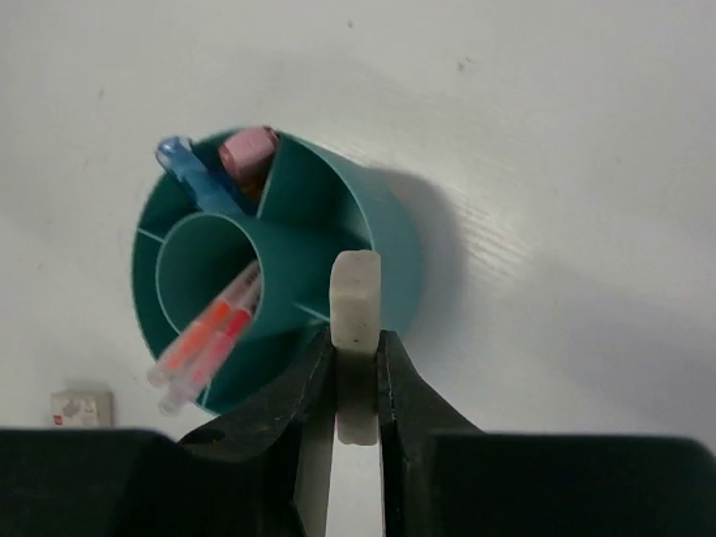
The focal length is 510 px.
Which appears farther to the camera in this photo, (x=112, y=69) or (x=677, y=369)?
(x=112, y=69)

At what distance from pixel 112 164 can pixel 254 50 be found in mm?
156

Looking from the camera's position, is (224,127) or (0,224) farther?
(0,224)

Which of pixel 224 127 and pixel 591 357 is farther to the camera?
pixel 224 127

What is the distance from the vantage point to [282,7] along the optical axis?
0.350 meters

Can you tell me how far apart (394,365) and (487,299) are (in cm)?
20.1

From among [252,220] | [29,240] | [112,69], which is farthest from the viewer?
[29,240]

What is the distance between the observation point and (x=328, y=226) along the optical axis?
0.310 meters

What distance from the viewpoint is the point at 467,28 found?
299mm

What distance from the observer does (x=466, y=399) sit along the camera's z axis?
30.7 centimetres

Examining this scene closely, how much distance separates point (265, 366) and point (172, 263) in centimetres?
8.7

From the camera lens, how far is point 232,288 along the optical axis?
243mm

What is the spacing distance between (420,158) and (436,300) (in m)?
0.088

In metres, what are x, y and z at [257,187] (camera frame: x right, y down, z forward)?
(-0.054, -0.044, 0.278)

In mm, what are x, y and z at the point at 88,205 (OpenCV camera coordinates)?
(-225, -53, 433)

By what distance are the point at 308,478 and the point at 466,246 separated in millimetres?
237

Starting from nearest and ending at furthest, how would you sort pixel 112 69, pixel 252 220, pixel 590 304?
pixel 252 220 → pixel 590 304 → pixel 112 69

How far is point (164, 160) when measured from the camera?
257mm

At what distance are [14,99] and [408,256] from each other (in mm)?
412

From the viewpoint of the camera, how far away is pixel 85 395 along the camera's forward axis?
42.3 cm

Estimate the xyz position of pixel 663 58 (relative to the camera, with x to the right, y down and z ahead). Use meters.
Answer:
(0.158, -0.109, 0.258)

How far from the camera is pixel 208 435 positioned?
7.4 cm

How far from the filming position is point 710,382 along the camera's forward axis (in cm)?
25.4
